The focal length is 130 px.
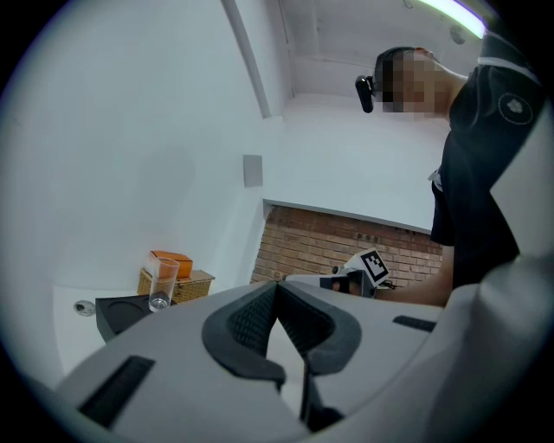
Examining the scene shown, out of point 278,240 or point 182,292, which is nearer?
point 182,292

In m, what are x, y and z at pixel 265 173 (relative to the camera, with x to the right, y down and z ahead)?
(-0.082, -0.334, 0.889)

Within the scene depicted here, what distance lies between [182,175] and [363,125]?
1.527 metres

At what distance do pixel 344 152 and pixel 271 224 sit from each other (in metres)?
0.826

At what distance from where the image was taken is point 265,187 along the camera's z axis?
0.932m

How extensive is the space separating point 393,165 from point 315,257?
975mm

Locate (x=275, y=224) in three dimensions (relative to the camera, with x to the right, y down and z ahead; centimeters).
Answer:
(-1.0, 3.0, 101.2)

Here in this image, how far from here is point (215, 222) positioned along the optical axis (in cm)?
70.1

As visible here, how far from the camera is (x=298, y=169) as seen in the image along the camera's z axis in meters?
0.939

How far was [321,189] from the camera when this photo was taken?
33.78 inches

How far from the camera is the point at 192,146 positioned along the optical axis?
0.454 m

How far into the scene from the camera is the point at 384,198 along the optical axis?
0.752m

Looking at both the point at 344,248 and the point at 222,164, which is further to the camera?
the point at 344,248

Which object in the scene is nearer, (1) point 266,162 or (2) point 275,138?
(1) point 266,162

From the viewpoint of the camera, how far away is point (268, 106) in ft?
2.821

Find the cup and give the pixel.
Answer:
[161, 283]

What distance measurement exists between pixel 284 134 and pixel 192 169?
92.8 cm

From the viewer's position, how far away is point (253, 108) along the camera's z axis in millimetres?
781
